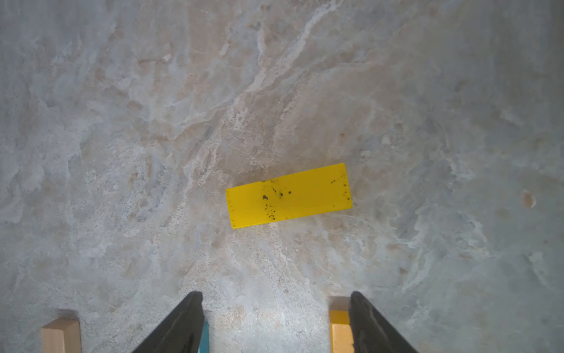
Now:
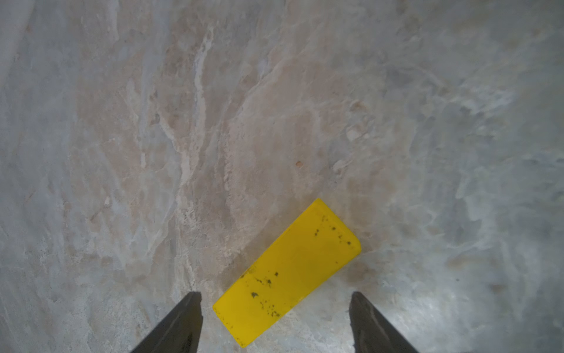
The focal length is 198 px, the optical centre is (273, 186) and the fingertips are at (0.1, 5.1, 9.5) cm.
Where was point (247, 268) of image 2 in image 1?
[262, 181]
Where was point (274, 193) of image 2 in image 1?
[314, 143]
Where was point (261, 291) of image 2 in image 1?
[272, 197]
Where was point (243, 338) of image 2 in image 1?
[237, 222]
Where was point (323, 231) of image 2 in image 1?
[337, 183]
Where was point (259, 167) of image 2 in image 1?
[314, 120]
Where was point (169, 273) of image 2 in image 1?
[192, 149]
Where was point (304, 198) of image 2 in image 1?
[331, 159]
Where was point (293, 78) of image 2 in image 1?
[373, 78]
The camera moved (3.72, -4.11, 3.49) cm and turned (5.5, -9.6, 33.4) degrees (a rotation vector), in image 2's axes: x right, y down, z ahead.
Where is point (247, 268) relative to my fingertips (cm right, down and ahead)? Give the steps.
Match in image 1: (262, 181)
Lens distortion: small, but non-square pixels can throw off triangulation
Estimated depth ≈ 12.9 cm
Right of the camera ≈ -1.7 cm
Down from the camera ≈ 5.0 cm
Offset = (right, down, depth) - fingertips = (-1.7, 5.0, 12.9) - (0.1, 5.1, 9.5) = (-1.8, -0.1, 3.4) cm
Between the fingers? no
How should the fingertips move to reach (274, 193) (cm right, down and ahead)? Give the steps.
Match in image 1: (314, 143)
Lens distortion: small
With the camera's turn undone = (314, 143) rotated by (-5.5, 9.6, -33.4) degrees = (321, 135)
Shift in y = 135 - 193 = -58 px
Pixels from centre = 135 - 186 = -51 px
Depth = (focal length × move down - pixels from centre × move ahead) / shift = (198 × (-4.11) - (-51) × 3.49) / (-58) = (-813.78 - (-177.99)) / (-58) = -635.79 / (-58) = 11.0 cm
Right of the camera = (x - centre x) × depth / focal length = (274 - 273) × 11.0 / 198 = 0.1 cm
Down from the camera = (y - centre y) × depth / focal length = (193 - 186) × 11.0 / 198 = 0.4 cm
Offset = (right, down, depth) - fingertips = (0.1, 0.4, 11.0) - (0.1, 5.1, 9.5) = (0.0, -4.7, 1.5) cm
Between the fingers? no
